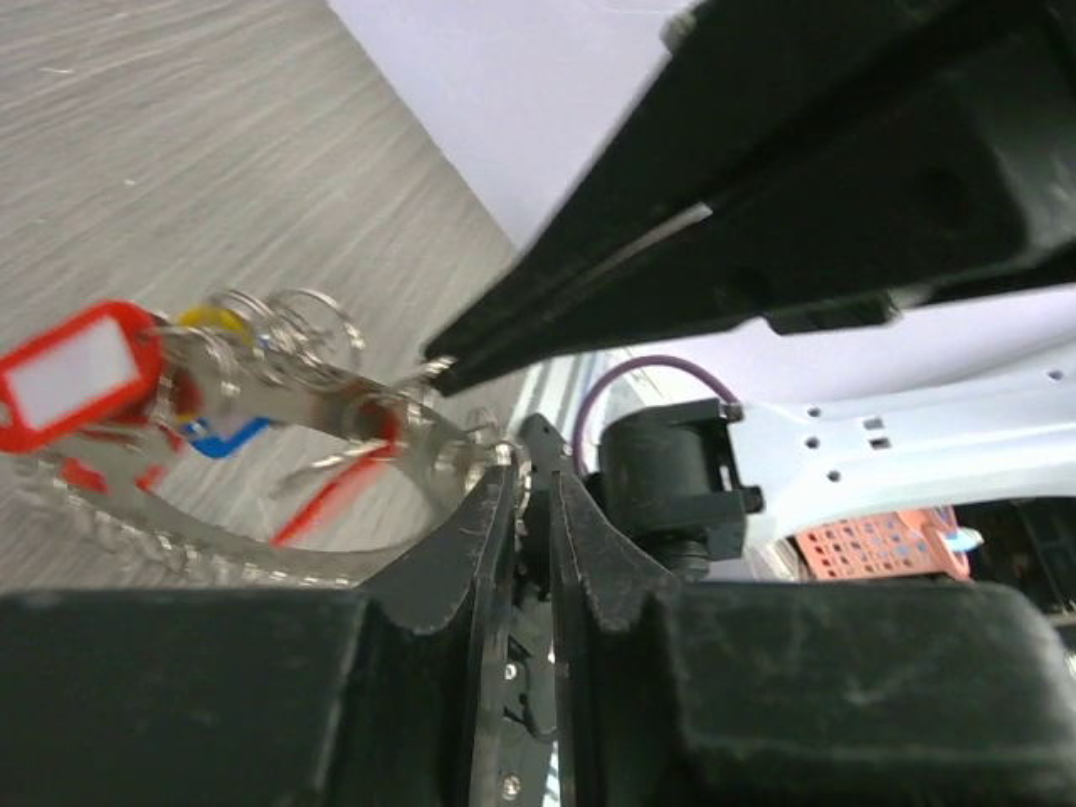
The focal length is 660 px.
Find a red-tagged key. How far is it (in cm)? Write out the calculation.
Position in the image: (94, 365)
Opposite edges: (52, 330), (93, 420)
Span in the image = √((93 − 52)² + (420 − 330)²) = 99 px
True span ≈ 2.3 cm
Depth = focal length × true span ÷ span in the image = 660 × 2.3 ÷ 99 = 15.3 cm
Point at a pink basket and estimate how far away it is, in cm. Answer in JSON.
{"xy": [891, 545], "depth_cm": 80.3}
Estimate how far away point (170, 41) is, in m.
0.339
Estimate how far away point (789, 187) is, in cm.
9.0
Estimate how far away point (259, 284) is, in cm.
32.9
